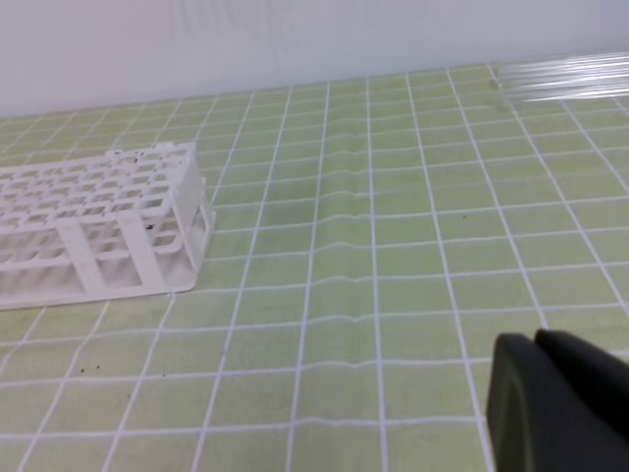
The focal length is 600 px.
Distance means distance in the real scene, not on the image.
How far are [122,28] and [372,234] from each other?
485 millimetres

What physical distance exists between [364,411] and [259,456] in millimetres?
57

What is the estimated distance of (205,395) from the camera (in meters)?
0.334

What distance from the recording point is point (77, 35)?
0.756 metres

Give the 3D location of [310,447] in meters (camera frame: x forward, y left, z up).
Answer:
(0.295, -0.003, -0.096)

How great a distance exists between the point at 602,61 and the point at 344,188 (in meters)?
0.373

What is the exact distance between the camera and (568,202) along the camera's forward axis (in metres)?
0.444

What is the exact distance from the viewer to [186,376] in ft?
1.147

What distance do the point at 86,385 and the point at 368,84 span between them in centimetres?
50.0

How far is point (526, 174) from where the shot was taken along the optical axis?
0.486 m

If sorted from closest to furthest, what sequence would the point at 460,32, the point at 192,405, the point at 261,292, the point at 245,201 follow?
the point at 192,405
the point at 261,292
the point at 245,201
the point at 460,32

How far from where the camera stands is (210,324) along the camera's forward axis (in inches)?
15.12

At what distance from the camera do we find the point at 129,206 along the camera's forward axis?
40.6 centimetres

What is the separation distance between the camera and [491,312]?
0.357 metres

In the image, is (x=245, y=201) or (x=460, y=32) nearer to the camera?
(x=245, y=201)

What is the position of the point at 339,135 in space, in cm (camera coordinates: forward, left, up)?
(60.3, -3.6, 11.8)

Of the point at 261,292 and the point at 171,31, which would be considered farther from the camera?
the point at 171,31

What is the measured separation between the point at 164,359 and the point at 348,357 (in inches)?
4.43

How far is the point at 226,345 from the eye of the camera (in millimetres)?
366

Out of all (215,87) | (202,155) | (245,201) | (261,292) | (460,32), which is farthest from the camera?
(215,87)

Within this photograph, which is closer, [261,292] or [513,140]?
[261,292]

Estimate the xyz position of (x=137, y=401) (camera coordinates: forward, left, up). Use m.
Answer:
(0.338, 0.094, -0.084)

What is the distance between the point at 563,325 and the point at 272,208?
0.810ft
